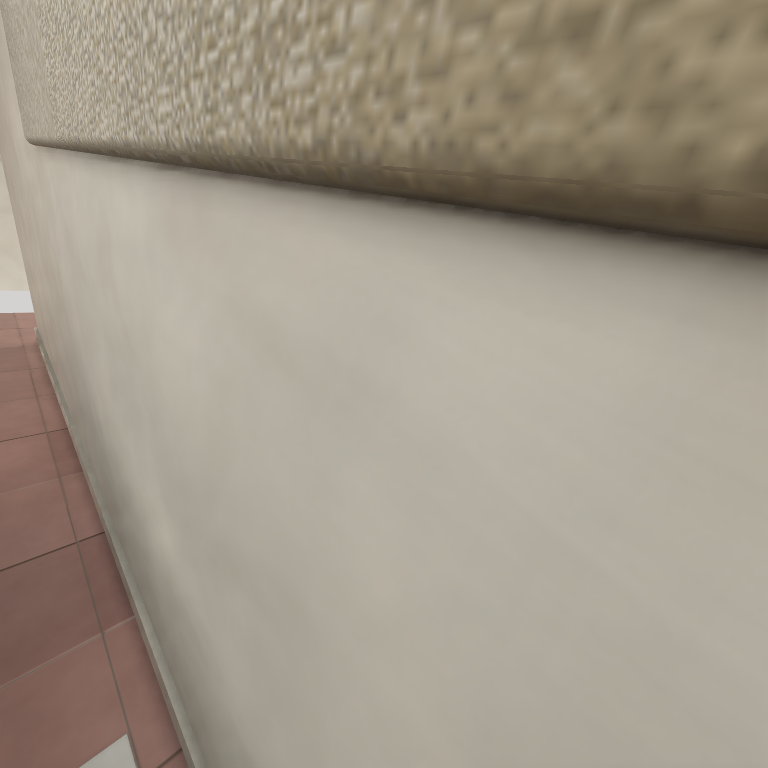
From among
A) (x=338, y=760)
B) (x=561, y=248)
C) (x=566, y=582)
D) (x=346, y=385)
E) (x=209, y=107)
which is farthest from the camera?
(x=338, y=760)

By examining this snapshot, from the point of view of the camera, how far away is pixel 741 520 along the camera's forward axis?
0.361ft

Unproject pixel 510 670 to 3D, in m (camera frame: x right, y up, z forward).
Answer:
(0.065, -0.147, 0.181)

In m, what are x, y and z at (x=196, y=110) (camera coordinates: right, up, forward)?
(-0.145, 0.211, 0.272)

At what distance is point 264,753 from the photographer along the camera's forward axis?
0.506m

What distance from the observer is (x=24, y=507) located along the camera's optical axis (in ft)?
4.990

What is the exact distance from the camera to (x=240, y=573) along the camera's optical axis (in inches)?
17.52

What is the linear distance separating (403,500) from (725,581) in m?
0.141

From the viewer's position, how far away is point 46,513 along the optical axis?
151.5cm

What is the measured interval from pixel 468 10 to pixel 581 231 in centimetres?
8.5

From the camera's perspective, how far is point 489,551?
0.178 meters

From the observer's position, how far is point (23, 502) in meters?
1.541

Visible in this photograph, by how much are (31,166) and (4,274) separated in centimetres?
365.9

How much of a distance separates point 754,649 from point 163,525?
86.2 cm

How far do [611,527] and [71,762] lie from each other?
58.61 inches

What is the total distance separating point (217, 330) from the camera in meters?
0.366

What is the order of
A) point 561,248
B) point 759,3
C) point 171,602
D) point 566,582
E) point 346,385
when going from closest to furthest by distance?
point 759,3 < point 561,248 < point 566,582 < point 346,385 < point 171,602

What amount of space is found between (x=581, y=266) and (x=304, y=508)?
0.881ft

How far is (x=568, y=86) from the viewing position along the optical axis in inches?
4.15

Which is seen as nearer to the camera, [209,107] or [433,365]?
[433,365]

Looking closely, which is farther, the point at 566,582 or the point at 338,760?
the point at 338,760

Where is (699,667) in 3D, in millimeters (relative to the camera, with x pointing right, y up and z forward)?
(111, -100, 124)
